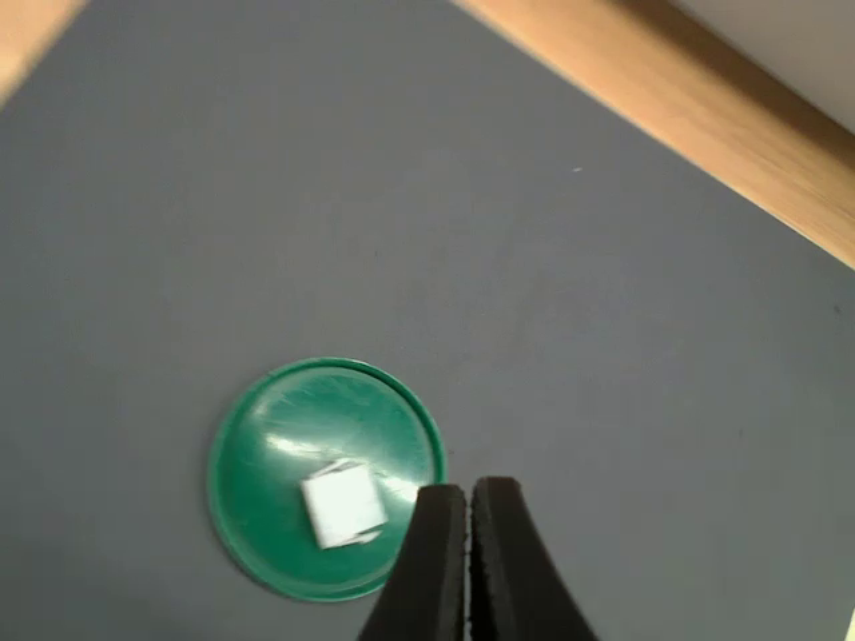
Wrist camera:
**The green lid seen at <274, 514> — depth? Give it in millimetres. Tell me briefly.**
From the viewpoint of this photo, the green lid seen at <274, 514> is 289 mm away.

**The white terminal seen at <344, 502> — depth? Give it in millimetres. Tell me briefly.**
From the viewpoint of this photo, the white terminal seen at <344, 502> is 294 mm away.

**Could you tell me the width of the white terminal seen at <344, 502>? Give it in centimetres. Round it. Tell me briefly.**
The estimated width of the white terminal seen at <344, 502> is 3 cm.

